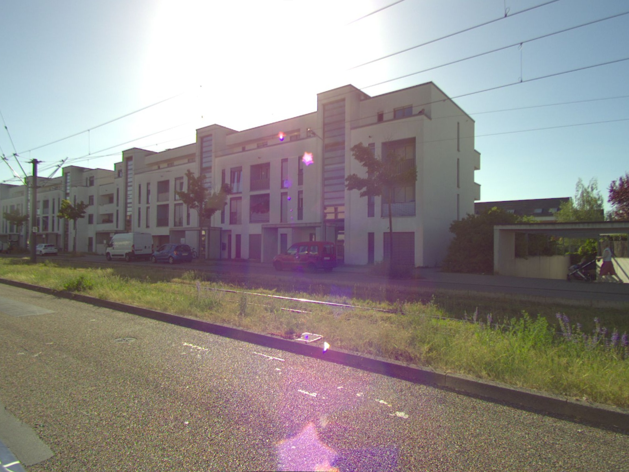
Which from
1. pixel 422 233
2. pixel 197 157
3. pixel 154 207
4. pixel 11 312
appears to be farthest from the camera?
pixel 154 207

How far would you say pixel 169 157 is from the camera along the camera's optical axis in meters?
45.6

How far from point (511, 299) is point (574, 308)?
5.56 ft

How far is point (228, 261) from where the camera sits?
107 ft

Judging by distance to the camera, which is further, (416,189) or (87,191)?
(87,191)

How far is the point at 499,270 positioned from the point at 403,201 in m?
9.15

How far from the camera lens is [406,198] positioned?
28.2 metres

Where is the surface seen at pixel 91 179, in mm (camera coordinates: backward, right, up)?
(-58076, -34235, 8329)

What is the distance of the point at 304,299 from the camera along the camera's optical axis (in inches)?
435

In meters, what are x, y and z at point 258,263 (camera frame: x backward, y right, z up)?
(-30.13, -4.34, -2.07)

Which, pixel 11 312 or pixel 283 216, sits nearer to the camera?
pixel 11 312

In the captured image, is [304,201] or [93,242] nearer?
[304,201]

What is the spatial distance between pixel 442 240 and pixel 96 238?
50040mm

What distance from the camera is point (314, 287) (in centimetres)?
1399

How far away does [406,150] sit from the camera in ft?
93.0

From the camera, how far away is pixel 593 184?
52.1 meters

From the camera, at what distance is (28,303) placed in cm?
899

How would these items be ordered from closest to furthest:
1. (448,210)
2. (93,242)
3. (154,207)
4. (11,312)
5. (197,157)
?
1. (11,312)
2. (448,210)
3. (197,157)
4. (154,207)
5. (93,242)

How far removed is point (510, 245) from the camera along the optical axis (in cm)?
2220

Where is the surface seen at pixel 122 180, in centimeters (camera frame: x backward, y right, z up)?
(-4952, -2503, 696)

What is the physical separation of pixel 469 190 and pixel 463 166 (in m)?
2.44

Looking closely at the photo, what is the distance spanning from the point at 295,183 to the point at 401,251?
35.0 feet

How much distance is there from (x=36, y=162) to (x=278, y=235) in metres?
18.5
